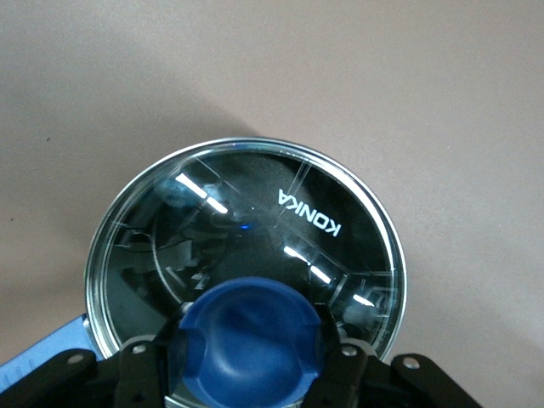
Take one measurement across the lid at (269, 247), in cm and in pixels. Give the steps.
Actual size ≈ 15.6 cm
Edge pixels: (91, 246), (400, 248)
Size in pixels = √((400 − 91)² + (248 − 246)²) = 309 px
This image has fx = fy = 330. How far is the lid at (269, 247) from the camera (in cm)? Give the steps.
Depth = focal length × actual size / size in pixels = 330 × 15.6 / 309 = 16.7 cm
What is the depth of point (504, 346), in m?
0.30
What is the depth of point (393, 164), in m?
0.26
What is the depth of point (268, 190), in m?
0.17
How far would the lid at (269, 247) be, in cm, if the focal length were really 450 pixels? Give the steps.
Depth = focal length × actual size / size in pixels = 450 × 15.6 / 309 = 22.7 cm
